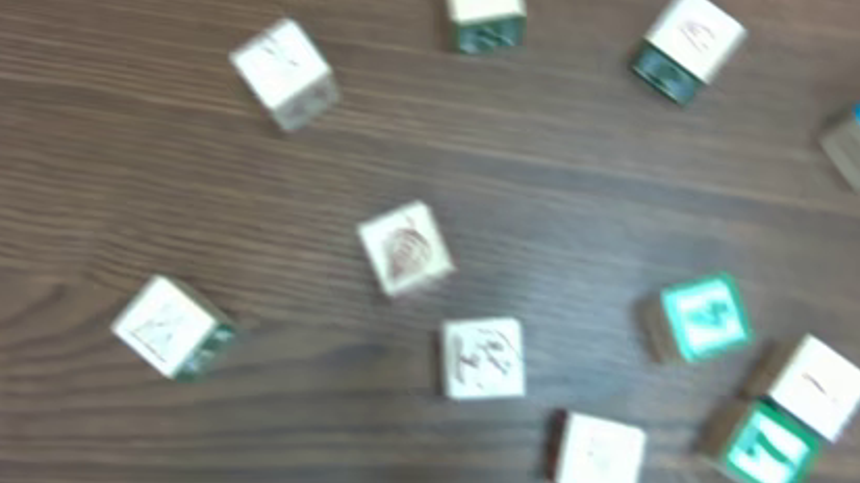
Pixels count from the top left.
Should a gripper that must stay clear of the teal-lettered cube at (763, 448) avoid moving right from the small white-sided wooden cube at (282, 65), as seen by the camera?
Yes

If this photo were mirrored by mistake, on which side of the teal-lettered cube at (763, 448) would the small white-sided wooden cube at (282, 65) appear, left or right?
Right

